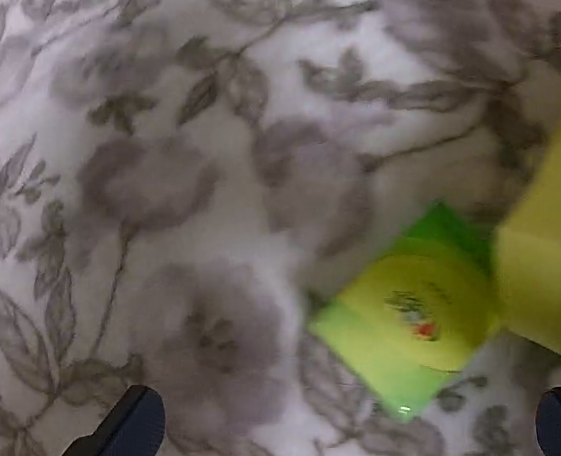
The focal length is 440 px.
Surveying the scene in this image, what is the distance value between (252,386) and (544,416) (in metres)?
0.104

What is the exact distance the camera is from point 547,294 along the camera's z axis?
0.098 metres

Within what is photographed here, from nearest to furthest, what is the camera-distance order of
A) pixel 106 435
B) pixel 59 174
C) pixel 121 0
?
pixel 106 435 < pixel 59 174 < pixel 121 0

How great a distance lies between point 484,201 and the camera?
165mm

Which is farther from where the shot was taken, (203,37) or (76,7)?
(76,7)

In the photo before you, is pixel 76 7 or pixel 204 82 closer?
pixel 204 82

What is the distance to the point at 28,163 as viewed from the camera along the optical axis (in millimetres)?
201

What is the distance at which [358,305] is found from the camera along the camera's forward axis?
0.137 m

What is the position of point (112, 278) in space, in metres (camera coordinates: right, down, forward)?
(-0.072, 0.020, 0.177)

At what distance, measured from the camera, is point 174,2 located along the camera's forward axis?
21.8 cm

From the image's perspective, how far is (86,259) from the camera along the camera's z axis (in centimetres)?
18.1

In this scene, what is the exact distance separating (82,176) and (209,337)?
9.8 centimetres

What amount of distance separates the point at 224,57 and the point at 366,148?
83 millimetres

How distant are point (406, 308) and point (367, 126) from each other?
0.083 metres

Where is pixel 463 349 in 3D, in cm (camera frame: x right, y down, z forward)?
(5.9, 3.9, 13.0)

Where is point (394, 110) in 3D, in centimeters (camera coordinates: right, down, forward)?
(4.8, -5.2, 18.2)

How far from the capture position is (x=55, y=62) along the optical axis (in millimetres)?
219

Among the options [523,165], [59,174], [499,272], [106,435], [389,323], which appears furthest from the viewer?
[59,174]

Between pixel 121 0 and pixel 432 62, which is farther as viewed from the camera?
pixel 121 0

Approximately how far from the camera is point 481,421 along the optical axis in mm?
142

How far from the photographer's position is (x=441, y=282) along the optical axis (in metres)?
0.136

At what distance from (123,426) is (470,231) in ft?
0.410

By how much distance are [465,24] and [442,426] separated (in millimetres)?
188
